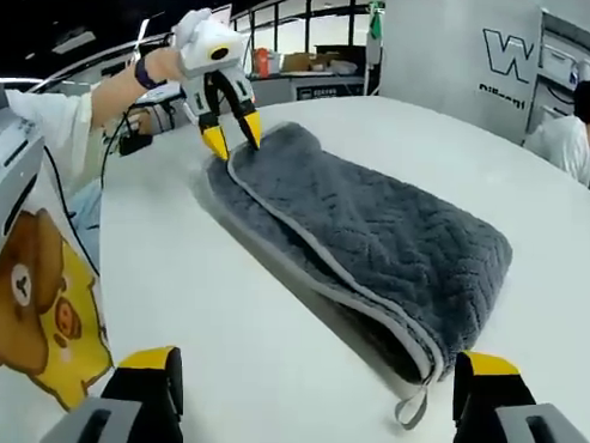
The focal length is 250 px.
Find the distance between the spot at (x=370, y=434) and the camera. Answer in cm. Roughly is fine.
11 cm
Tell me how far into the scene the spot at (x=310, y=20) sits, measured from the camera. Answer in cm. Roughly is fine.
341 cm
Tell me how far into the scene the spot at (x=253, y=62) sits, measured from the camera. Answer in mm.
2152 mm
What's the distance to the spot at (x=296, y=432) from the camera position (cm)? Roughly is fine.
12 cm
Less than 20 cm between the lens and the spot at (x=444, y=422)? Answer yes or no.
Yes
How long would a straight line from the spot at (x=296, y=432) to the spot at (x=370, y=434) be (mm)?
47 mm
